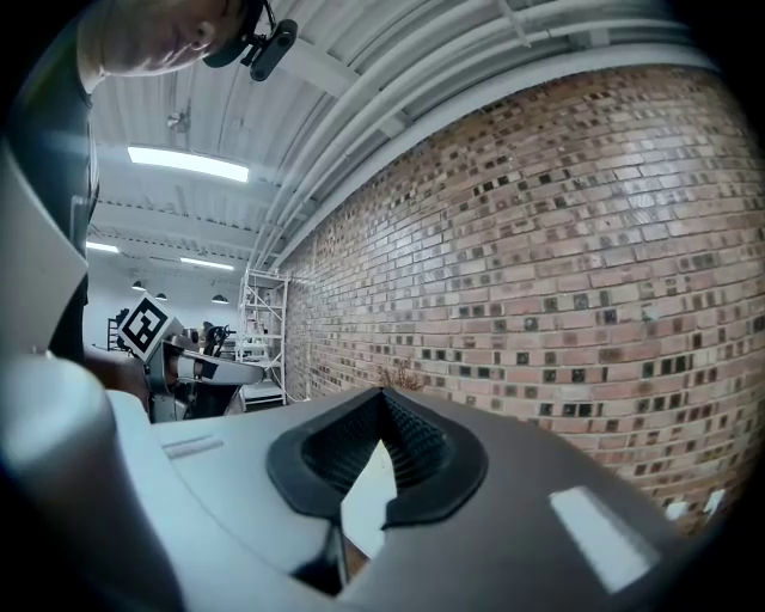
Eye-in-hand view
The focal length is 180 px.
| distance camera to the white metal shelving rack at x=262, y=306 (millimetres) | 2139 |
